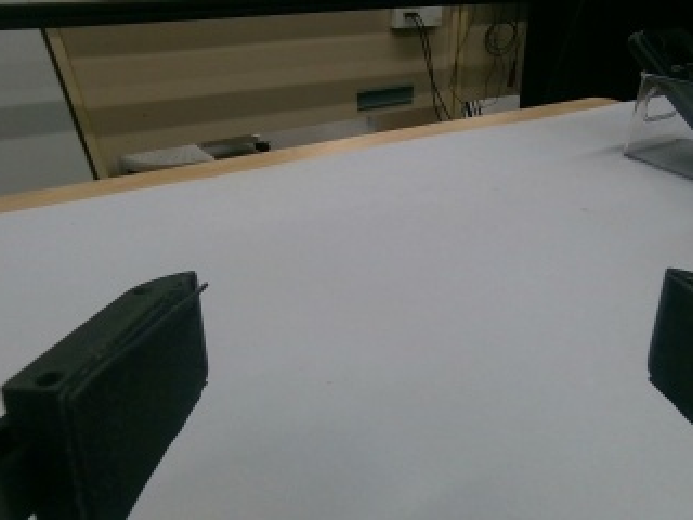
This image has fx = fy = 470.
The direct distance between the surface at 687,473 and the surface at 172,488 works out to 7 inches.
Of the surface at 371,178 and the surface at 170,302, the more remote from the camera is the surface at 371,178.
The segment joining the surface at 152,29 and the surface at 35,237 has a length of 44 inches.
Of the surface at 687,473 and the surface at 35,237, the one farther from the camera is the surface at 35,237.
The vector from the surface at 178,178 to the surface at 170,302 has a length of 16 inches.
